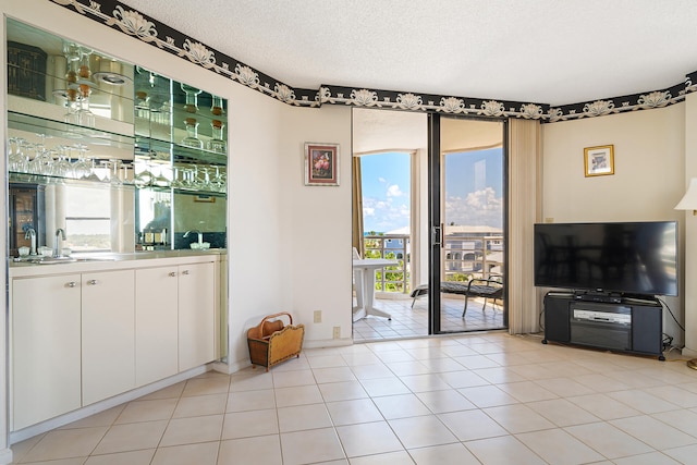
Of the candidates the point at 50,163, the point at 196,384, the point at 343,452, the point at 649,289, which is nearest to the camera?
the point at 343,452

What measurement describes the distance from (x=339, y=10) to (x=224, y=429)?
258 centimetres

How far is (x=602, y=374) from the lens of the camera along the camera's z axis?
9.67 ft

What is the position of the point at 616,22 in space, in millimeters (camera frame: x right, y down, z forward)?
(1755, -1374, 2422)

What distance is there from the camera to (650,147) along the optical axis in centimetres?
371

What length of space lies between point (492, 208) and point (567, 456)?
110 inches

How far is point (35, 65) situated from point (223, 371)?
2.36m

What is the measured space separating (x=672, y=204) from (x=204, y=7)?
4382 mm

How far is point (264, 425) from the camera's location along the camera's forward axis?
7.02 feet

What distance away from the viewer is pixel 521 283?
4.10 meters

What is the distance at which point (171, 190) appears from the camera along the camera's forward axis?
2.99 meters

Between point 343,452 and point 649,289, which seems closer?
point 343,452

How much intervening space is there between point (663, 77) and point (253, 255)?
3.99 m

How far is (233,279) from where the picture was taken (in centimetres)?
299

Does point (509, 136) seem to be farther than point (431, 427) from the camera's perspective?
Yes

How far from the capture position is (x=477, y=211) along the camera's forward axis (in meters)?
4.18

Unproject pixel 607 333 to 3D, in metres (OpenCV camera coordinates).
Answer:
(2.42, 0.95, 3.46)

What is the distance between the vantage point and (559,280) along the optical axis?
12.3 feet

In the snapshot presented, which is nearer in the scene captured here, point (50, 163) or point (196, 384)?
point (50, 163)

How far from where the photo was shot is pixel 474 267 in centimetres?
425

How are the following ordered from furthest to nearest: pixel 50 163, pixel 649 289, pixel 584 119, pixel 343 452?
pixel 584 119 → pixel 649 289 → pixel 50 163 → pixel 343 452

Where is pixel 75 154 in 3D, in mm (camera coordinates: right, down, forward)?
(-1807, -519, 2453)

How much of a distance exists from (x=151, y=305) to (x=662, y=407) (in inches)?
134
